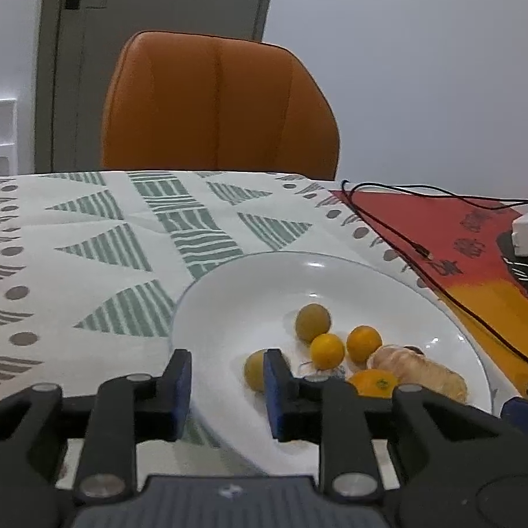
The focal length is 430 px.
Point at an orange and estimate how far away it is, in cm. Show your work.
Location: (364, 340)
Edge pixels: (349, 356), (375, 329)
Size in pixels = √((375 - 349)² + (356 - 329)²) = 37 px
Physical size ≈ 2.5 cm
Depth = focal length · physical size / size in pixels = 430 · 2.5 / 37 = 29.1 cm
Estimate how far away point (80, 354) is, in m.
0.26
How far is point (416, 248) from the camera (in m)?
0.47
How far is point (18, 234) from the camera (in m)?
0.35
